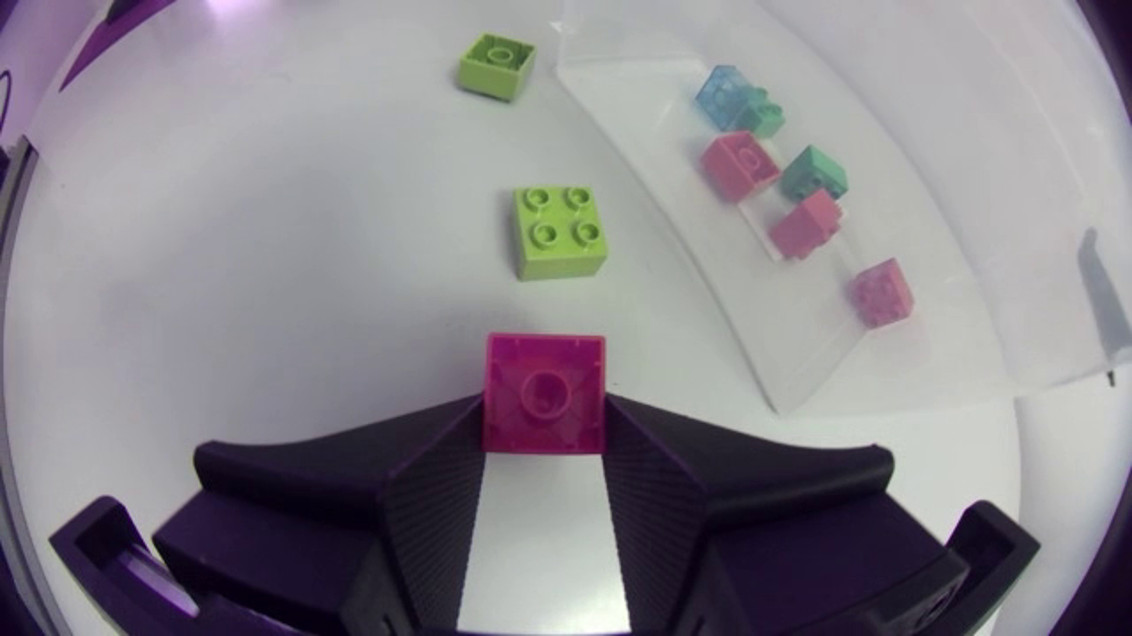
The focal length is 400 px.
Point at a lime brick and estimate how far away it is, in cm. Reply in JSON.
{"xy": [561, 230], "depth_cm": 14.6}
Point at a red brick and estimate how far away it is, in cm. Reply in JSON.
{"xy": [543, 393], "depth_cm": 10.4}
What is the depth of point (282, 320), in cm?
13.0
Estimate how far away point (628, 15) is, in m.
0.198
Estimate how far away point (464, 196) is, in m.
0.167
